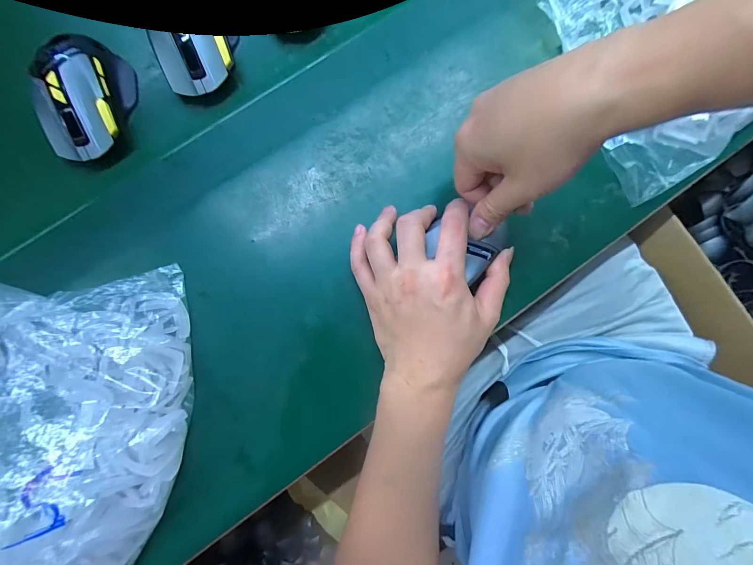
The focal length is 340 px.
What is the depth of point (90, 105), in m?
0.28
